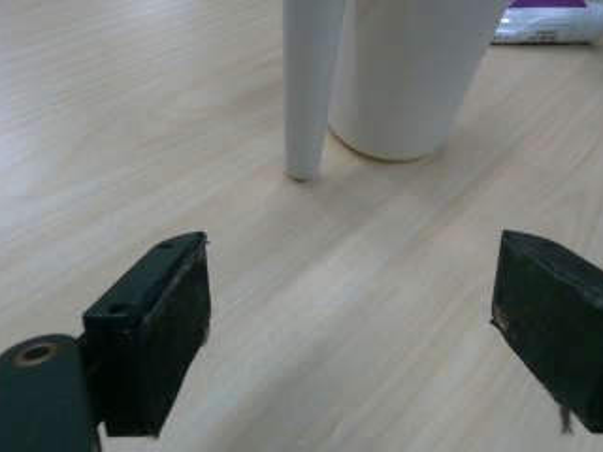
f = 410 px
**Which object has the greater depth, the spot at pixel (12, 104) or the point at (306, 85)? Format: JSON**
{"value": "spot at pixel (12, 104)"}

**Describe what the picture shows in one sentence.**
Two dark gripper fingers are open above a light wood-grain surface, with a white cup-like object and its pale handle-like part ahead of them and part of a white and purple tube in the top right corner.

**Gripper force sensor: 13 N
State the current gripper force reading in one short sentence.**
The gripper force sensor reads 13 N.

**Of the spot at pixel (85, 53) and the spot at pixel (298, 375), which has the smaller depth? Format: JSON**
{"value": "spot at pixel (298, 375)"}

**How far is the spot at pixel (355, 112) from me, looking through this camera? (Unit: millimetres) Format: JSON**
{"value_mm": 201}

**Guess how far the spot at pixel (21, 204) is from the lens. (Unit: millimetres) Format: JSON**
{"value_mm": 185}

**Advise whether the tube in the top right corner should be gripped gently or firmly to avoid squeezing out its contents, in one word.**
Gently

